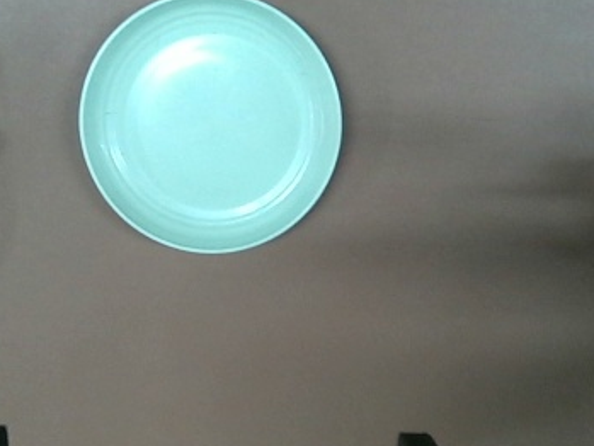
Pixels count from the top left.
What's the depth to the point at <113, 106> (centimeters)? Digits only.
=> 50.2
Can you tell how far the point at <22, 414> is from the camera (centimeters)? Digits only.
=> 57.5
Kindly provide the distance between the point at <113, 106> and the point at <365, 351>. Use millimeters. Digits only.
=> 295
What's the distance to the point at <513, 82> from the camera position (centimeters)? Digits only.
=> 52.8
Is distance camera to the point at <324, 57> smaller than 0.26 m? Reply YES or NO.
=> NO
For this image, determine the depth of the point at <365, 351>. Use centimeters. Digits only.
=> 57.9
